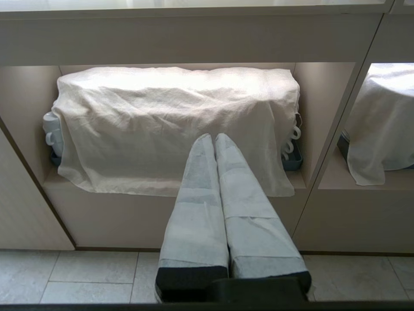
So how much further back is the spot at pixel (66, 244) than the cloth-draped rack near (176, 125), then? [centimetres] Digits only.
22.6
Quick one: depth of the spot at pixel (354, 132)? [centimetres] Digits only.
91.1
What is the distance between the camera and the spot at pixel (100, 71)? [centimetres] Digits only.
89.5
Does the spot at pixel (275, 192) or the spot at pixel (310, 250) sit farther from the camera?
spot at pixel (310, 250)
